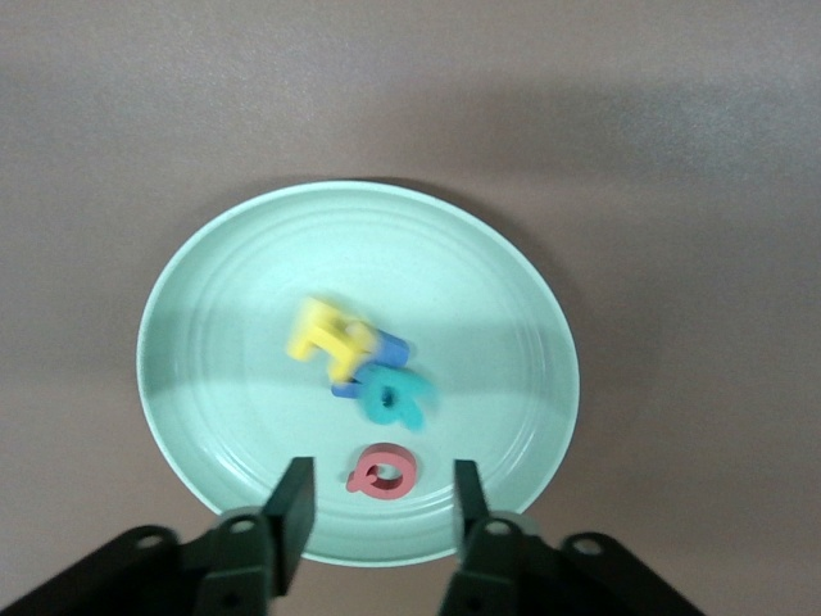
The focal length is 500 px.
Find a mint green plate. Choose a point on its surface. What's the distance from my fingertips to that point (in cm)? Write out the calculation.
Where the fingertips would meet: pixel (383, 501), depth ≈ 16.4 cm
Mint green plate: pixel (408, 262), depth ≈ 22.0 cm
Ahead = object depth − fingertip depth = 22.0 − 16.4 = 5.6 cm
Right of the fingertips ≈ 0.8 cm
Down from the fingertips ≈ -8.5 cm
Total distance = √(ahead² + right² + down²) = √(5.6² + 0.8² + (-8.5)²) = 10.2 cm
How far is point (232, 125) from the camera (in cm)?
20.8
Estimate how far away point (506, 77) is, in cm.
19.8
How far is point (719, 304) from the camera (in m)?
0.231
